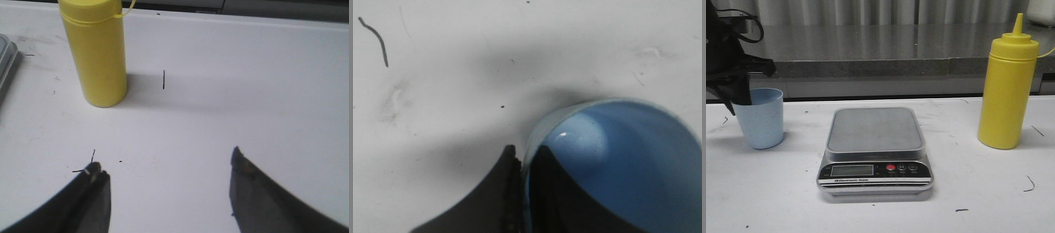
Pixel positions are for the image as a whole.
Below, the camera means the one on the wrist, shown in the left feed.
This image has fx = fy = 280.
vertical aim offset for the bottle seen at <94, 40>, gripper frame	up by 28 millimeters
the bottle seen at <94, 40> L-R distance from jaws	left by 75 millimeters
fingertip plane to the bottle seen at <94, 40>	195 millimeters
